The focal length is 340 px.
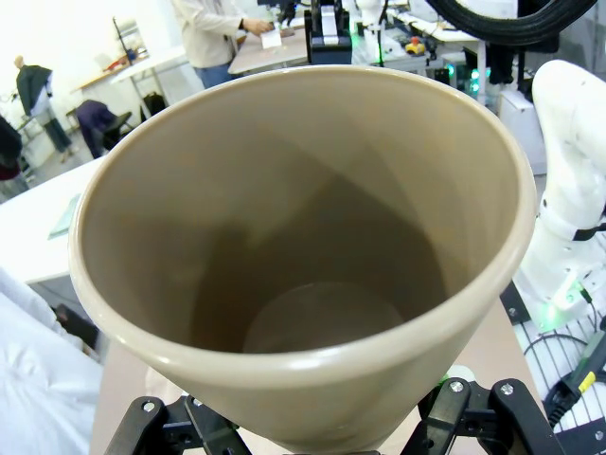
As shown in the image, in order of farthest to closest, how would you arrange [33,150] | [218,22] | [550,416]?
[33,150], [218,22], [550,416]

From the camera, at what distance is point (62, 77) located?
11.757 ft

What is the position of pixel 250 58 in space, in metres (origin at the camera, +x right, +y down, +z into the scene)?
(-0.284, -0.949, 1.699)

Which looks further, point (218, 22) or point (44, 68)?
point (44, 68)

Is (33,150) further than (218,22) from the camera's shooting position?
Yes

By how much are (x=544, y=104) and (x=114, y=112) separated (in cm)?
413.0

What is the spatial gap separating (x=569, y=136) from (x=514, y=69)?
218.7 centimetres

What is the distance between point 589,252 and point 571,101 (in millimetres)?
274

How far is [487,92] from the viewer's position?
6.236 ft

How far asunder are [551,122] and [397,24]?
1.99 m

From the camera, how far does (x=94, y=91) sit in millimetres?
3230

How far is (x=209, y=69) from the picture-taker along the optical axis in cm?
180.4

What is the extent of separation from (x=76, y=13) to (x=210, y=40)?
317.7cm

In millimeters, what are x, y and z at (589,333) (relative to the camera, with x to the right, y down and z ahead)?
(519, 181, 449)

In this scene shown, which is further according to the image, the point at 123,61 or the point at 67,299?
the point at 123,61

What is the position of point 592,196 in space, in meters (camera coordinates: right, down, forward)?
(0.426, -0.053, 0.377)

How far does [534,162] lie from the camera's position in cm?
179.3

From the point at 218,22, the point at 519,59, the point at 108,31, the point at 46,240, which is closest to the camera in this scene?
the point at 46,240

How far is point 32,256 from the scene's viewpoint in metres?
0.78

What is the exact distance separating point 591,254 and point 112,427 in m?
0.81

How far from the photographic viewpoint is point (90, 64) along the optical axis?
3.62 meters

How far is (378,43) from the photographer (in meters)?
1.60

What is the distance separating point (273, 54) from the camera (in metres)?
1.65
